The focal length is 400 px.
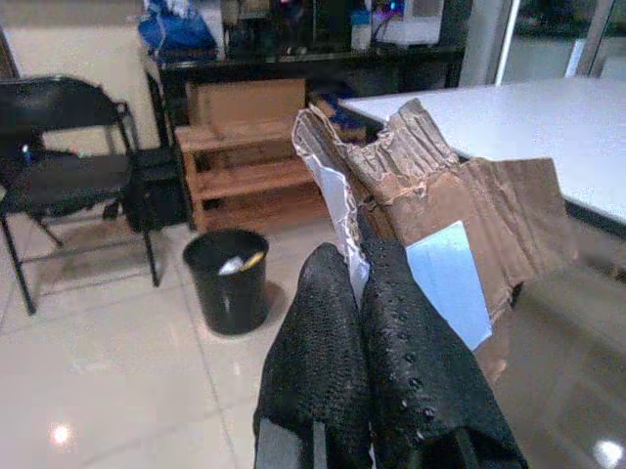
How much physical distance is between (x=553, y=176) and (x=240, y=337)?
1.08 meters

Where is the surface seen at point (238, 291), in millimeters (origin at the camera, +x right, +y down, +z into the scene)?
(-204, 151, 1049)

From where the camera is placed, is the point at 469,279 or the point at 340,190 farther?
the point at 469,279

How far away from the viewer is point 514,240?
0.514 feet

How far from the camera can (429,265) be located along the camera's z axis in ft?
0.42

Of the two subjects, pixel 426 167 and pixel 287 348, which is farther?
pixel 426 167

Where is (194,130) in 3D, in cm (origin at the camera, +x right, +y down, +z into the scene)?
(-43.4, -37.0, 142.2)

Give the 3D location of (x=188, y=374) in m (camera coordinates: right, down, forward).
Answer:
(-0.330, 0.364, 1.031)

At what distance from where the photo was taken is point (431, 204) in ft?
0.45

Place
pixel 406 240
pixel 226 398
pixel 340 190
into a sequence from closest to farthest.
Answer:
pixel 340 190 < pixel 406 240 < pixel 226 398

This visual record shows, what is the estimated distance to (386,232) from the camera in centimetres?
12.9

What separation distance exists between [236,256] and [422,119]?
1106mm

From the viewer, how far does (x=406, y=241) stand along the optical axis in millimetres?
130

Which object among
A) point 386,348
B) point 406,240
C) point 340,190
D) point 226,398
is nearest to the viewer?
point 386,348

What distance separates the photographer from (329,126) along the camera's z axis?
12.5cm

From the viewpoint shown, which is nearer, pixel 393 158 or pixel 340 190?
pixel 340 190

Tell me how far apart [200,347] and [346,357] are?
1.14 m

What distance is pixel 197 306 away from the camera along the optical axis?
1255 millimetres

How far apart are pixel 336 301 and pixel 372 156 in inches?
2.99

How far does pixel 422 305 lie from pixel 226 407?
1.00m

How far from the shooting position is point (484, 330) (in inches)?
5.30

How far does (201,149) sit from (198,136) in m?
0.11

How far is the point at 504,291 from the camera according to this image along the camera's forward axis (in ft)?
0.51
